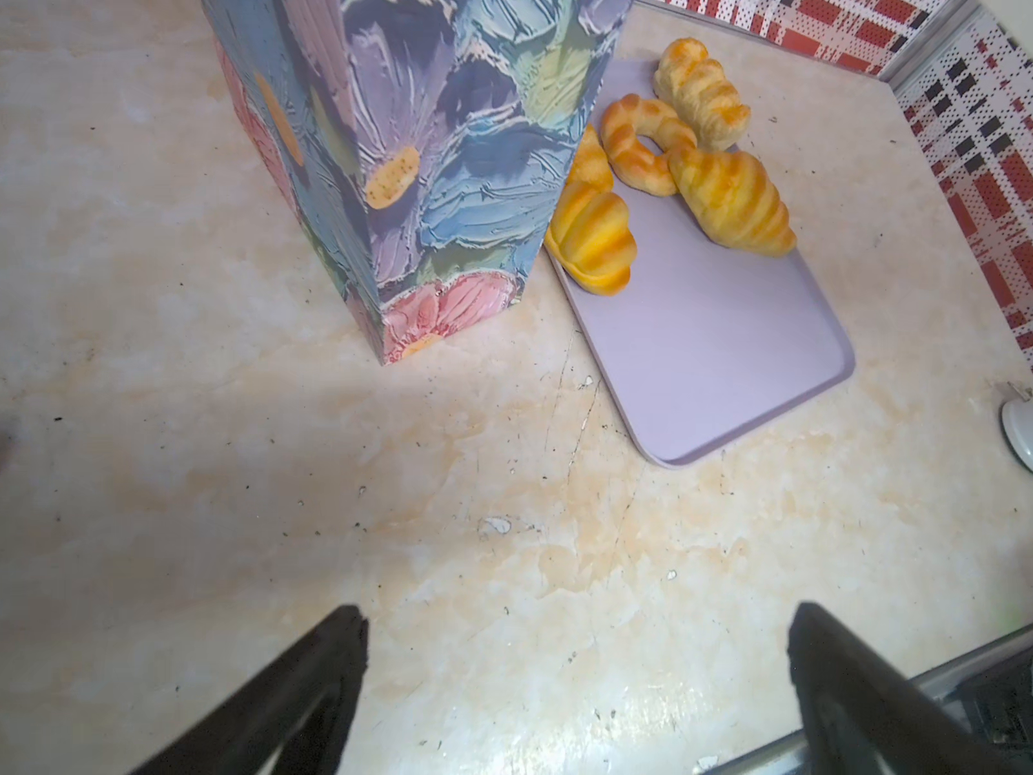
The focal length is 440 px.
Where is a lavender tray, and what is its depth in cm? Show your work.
Pixel: (720, 343)
Edge pixels: (631, 189), (760, 425)
Apparent size = √((760 − 631)² + (425 − 189)²) = 269 px
Real size ≈ 23.4 cm
Distance = focal length × real size ÷ apparent size = 440 × 23.4 ÷ 269 = 38.3 cm
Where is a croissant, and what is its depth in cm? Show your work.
Pixel: (724, 184)
Edge pixels: (706, 152), (765, 254)
Apparent size = √((765 − 706)² + (254 − 152)²) = 118 px
Real size ≈ 11.0 cm
Distance = focal length × real size ÷ apparent size = 440 × 11.0 ÷ 118 = 41.0 cm
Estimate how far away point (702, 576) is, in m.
0.311
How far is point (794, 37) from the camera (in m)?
0.660
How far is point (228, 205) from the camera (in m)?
0.287
